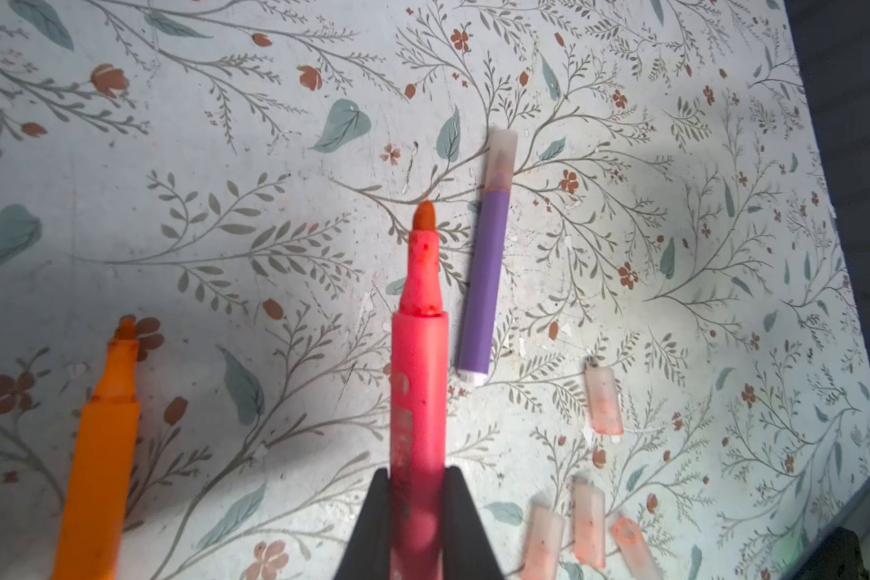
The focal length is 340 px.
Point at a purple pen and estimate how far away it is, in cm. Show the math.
Position in the image: (485, 265)
Endpoints: (470, 380), (501, 129)
Apparent span = √((501 - 470)² + (380 - 129)²) = 253 px
True span ≈ 13.3 cm
Depth = focal length × true span / apparent span = 340 × 13.3 / 253 = 17.9 cm
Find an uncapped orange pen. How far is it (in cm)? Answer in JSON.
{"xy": [101, 451], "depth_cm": 10.9}
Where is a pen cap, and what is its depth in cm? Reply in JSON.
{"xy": [502, 156], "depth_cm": 18.9}
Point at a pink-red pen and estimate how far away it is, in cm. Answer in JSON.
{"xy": [420, 368], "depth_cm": 8.1}
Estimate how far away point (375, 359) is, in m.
0.160
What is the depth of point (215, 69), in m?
0.144
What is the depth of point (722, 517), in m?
0.250
